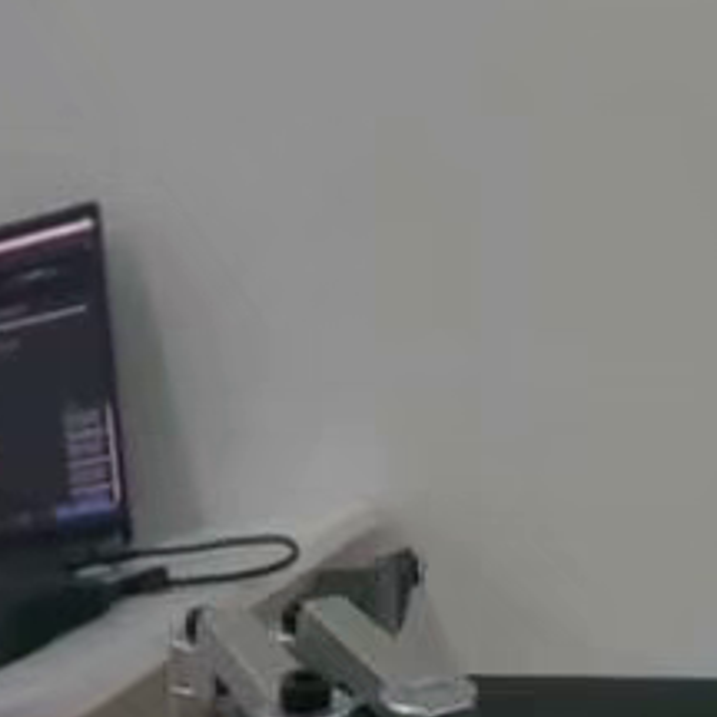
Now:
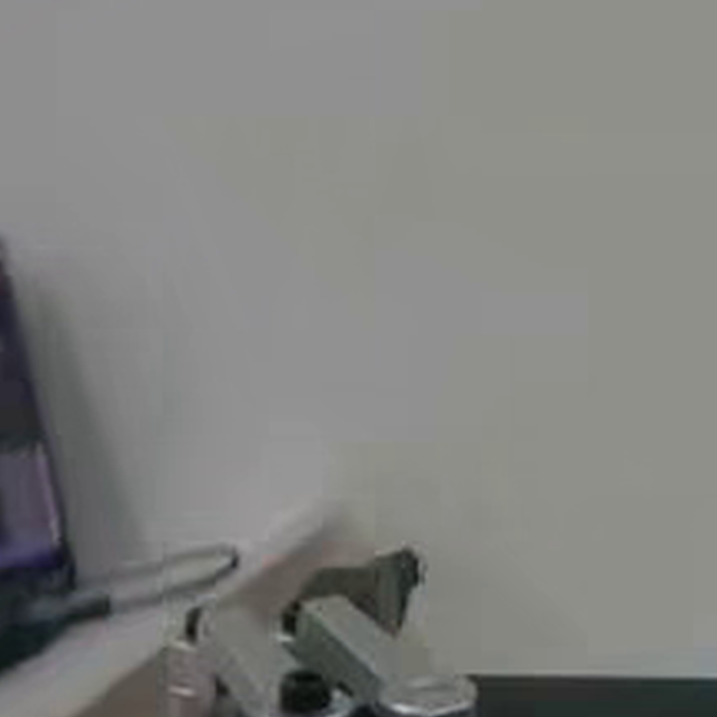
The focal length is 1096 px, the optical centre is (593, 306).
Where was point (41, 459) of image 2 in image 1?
[111, 423]
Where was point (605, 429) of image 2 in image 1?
[667, 466]
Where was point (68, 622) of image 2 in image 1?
[122, 593]
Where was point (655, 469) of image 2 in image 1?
[712, 512]
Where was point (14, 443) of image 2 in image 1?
[88, 403]
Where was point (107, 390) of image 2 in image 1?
[181, 363]
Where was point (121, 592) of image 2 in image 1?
[175, 568]
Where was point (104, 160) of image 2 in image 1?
[206, 140]
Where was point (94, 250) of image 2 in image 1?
[185, 226]
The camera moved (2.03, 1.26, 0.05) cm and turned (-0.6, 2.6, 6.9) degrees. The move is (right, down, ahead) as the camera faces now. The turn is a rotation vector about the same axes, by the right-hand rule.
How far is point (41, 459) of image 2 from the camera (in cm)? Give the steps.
Match in image 1: (111, 423)
Lens distortion: small
Corrected for the turn = (111, 423) rotated by (0.6, -2.6, -6.9) degrees = (69, 475)
Parallax in x = 69 - 41 = 28 px
Pixels from centre = 69 - 593 = -524 px
Depth = (focal length * move right - pixels from centre * move ahead) / parallax = (1096 * 2.03 - (-524) * 0.05) / 28 = (2224.88 - (-26.2)) / 28 = 2251.08 / 28 = 80.4 cm
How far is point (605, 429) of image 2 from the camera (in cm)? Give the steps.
Match in image 1: (667, 466)
Lens distortion: small
Corrected for the turn = (667, 466) rotated by (0.6, -2.6, -6.9) degrees = (635, 447)
Parallax in x = 635 - 605 = 30 px
Pixels from centre = 635 - 593 = 42 px
Depth = (focal length * move right - pixels from centre * move ahead) / parallax = (1096 * 2.03 - 42 * 0.05) / 30 = (2224.88 - 2.1) / 30 = 2222.78 / 30 = 74.1 cm
